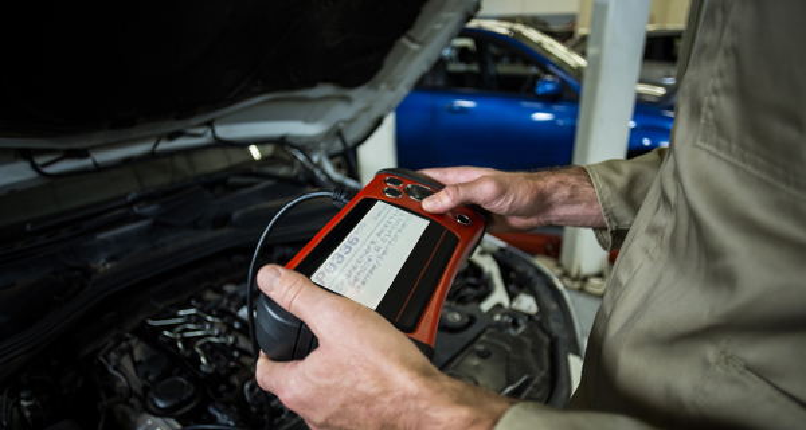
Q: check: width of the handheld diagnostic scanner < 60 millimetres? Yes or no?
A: No.
